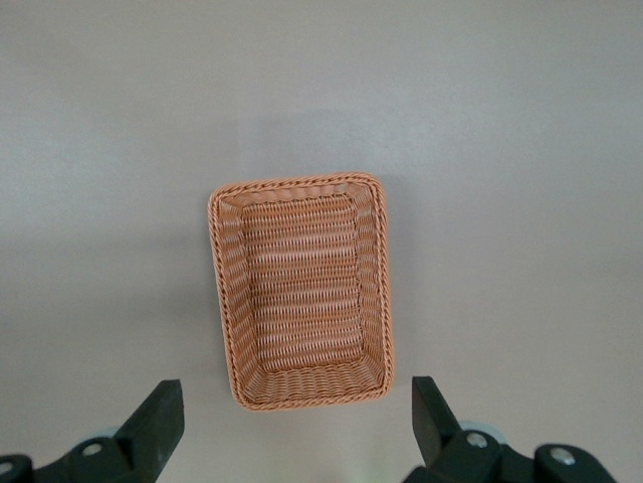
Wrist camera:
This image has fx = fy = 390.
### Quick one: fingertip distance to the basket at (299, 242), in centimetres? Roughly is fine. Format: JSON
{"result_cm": 44}

